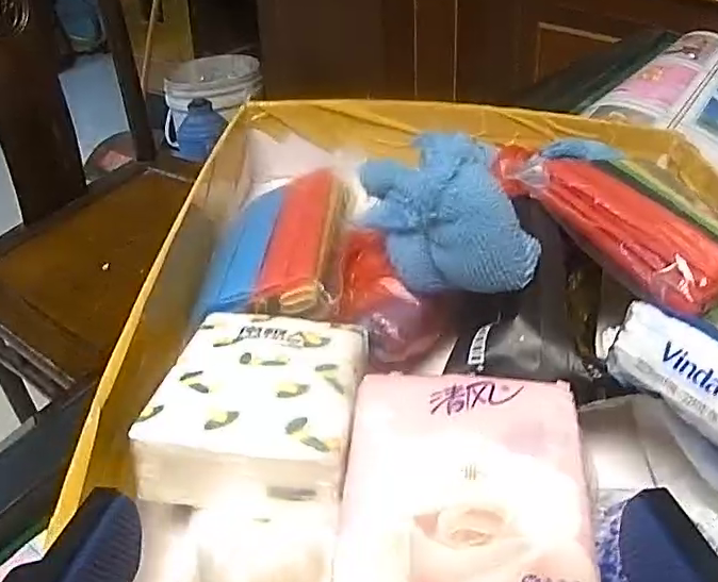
Distance from camera to the spot at pixel x=393, y=67 minus distance to the spot at pixel x=443, y=107: what is it?
1: 73.5 cm
2: 122.4 cm
3: 203.6 cm
4: 338.8 cm
Answer: 2
Please report the distance between the lens and the spot at pixel x=239, y=183.
1: 30.4 cm
2: 49.2 cm
3: 18.8 cm
4: 79.6 cm
Answer: 1
Estimate depth: the spot at pixel x=140, y=139.
1: 57.4 cm
2: 103.1 cm
Answer: 2
Give me the range from the camera to the spot at pixel x=586, y=48.
1: 134.8 cm
2: 296.3 cm
3: 199.8 cm
Answer: 1
Distance of the spot at pixel x=275, y=212 from the lens?
1: 25.5 cm
2: 14.8 cm
Answer: 1
Find the distance between the spot at pixel x=189, y=221 and the camera.
1: 80.4 cm
2: 23.5 cm
3: 43.5 cm
Answer: 2
how far is the spot at pixel x=140, y=139 from the spot at pixel x=239, y=183 in real life
1: 160.9 cm
2: 81.5 cm
Answer: 2
